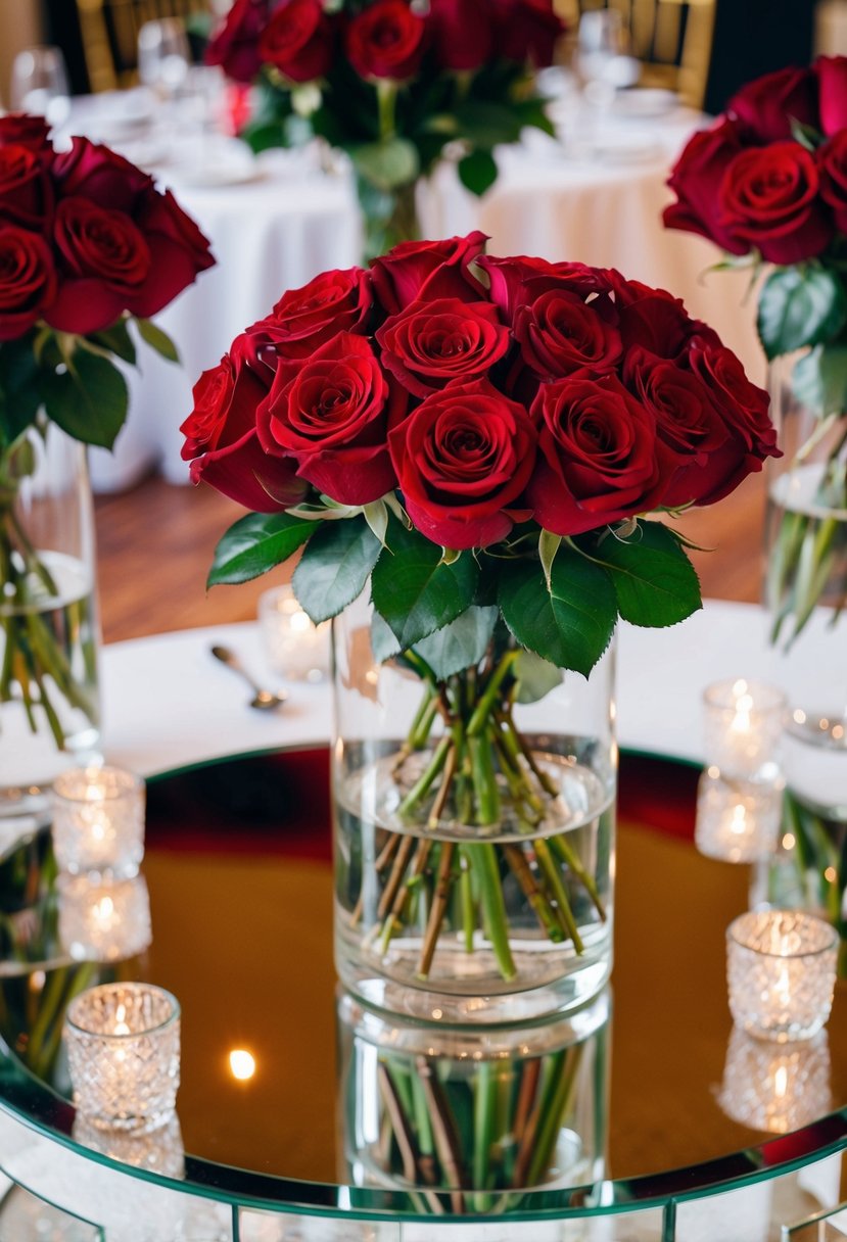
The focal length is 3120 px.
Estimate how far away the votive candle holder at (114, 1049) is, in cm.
182.0
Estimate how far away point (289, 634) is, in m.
2.364
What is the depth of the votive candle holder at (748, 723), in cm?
220.7
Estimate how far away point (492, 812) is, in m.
1.867
